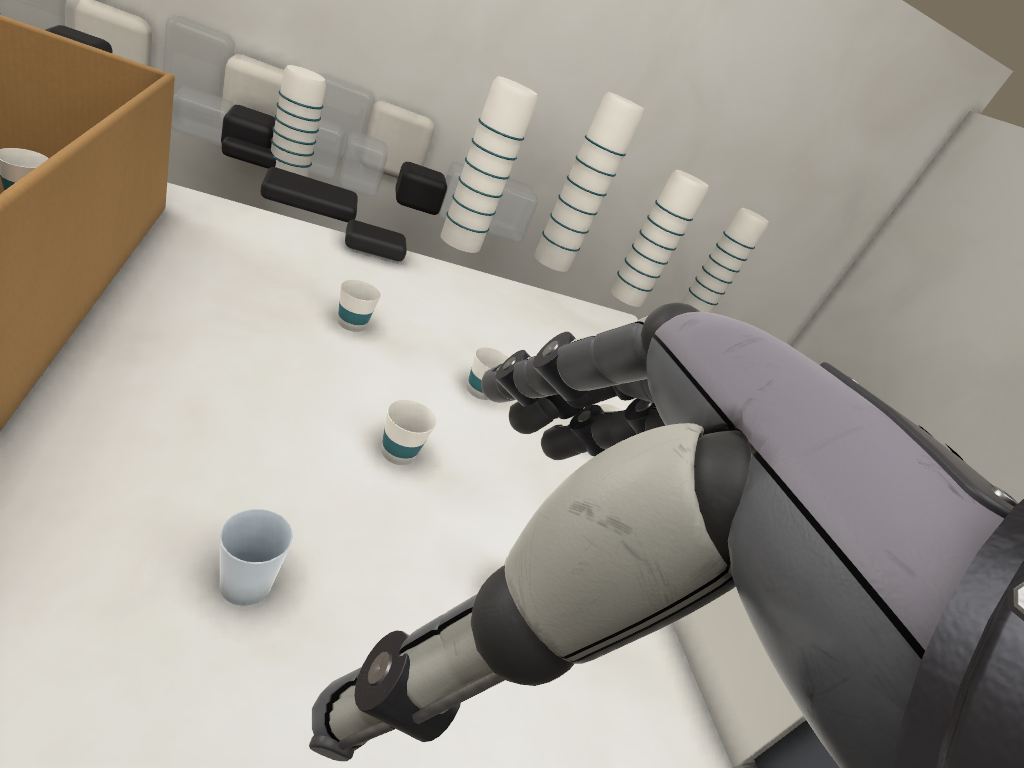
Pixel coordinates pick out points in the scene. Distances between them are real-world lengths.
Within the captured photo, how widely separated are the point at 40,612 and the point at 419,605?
0.361m

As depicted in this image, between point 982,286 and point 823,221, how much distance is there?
558mm

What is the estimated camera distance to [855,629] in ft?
0.184

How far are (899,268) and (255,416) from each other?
7.541 ft

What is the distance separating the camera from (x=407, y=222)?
1.945 m

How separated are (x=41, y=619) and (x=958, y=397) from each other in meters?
2.326

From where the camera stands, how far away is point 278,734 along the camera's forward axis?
0.534m

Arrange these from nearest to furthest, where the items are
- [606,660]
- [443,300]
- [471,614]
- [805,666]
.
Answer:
[805,666], [471,614], [606,660], [443,300]

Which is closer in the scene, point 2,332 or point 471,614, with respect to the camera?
point 471,614

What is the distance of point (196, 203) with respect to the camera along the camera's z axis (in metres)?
1.245

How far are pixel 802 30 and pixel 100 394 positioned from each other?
206.8 cm

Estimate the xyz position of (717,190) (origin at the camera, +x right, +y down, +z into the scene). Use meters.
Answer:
(0.723, -0.680, 2.073)

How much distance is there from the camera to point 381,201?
1.888 metres

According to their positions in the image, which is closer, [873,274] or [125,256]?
[125,256]

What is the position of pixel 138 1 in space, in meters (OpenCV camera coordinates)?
(-0.936, -0.958, 1.476)

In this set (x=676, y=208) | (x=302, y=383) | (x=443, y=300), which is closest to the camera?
(x=302, y=383)

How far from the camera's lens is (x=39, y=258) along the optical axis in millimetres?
662

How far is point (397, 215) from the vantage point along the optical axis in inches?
75.77

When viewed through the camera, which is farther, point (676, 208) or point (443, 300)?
point (676, 208)

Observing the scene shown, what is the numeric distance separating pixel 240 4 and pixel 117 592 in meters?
1.540

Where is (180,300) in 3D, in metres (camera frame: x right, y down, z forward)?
(-0.545, -0.137, 0.970)

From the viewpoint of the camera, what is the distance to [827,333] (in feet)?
7.935

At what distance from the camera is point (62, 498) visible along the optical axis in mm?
630
